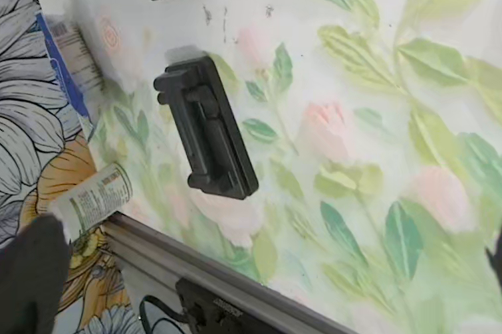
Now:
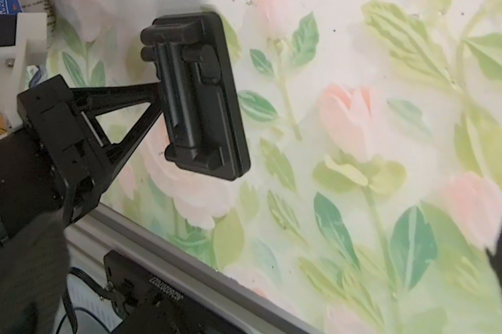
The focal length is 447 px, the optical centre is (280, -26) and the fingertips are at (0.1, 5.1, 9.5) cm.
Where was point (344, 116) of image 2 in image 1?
[326, 129]
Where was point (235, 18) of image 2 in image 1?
[229, 56]
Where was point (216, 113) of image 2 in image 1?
[220, 143]
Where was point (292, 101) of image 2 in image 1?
[285, 122]
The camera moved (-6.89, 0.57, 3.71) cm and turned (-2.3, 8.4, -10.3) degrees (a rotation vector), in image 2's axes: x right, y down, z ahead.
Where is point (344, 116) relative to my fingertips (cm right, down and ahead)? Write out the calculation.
Same point in image 1: (326, 129)
Lens distortion: small
With the camera's turn undone = (326, 129) rotated by (2.3, -8.4, 10.3) degrees = (234, 109)
Parallax in x = 234 - 344 = -110 px
Pixels from centre = 234 - 280 = -46 px
Depth = (focal length * move right - pixels from centre * move ahead) / parallax = (447 * (-6.89) - (-46) * 3.71) / (-110) = (-3079.83 - (-170.66)) / (-110) = -2909.17 / (-110) = 26.4 cm
Right of the camera ≈ 3.8 cm
Down from the camera ≈ 7.8 cm
From the fingertips = (right, down, depth) - fingertips = (3.8, 7.8, 26.4) - (0.1, 5.1, 9.5) = (3.7, 2.7, 16.9) cm
Between the fingers? no
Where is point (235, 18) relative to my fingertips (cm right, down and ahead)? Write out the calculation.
Same point in image 1: (229, 56)
Lens distortion: small
With the camera's turn undone = (229, 56) rotated by (2.3, -8.4, 10.3) degrees = (149, 23)
Parallax in x = 149 - 235 = -86 px
Pixels from centre = 149 - 280 = -131 px
Depth = (focal length * move right - pixels from centre * move ahead) / parallax = (447 * (-6.89) - (-131) * 3.71) / (-86) = (-3079.83 - (-486.01)) / (-86) = -2593.82 / (-86) = 30.2 cm
Right of the camera ≈ -3.0 cm
Down from the camera ≈ 2.8 cm
From the fingertips = (right, down, depth) - fingertips = (-3.0, 2.8, 30.2) - (0.1, 5.1, 9.5) = (-3.1, -2.3, 20.7) cm
Between the fingers? no
